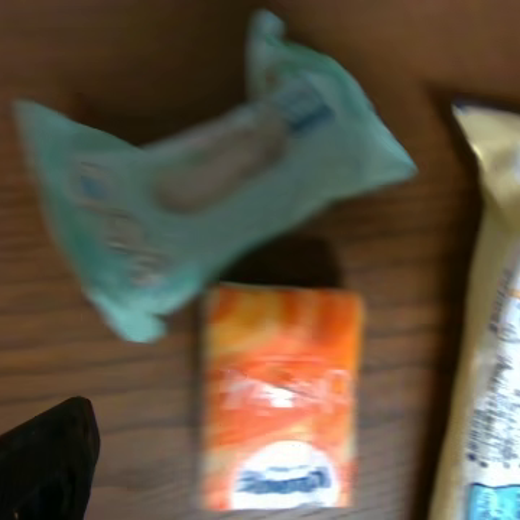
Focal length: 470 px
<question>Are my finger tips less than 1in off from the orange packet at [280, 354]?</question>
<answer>Nope</answer>
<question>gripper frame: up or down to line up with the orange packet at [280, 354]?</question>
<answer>Down</answer>
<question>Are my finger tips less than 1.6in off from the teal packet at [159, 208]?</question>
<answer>Nope</answer>
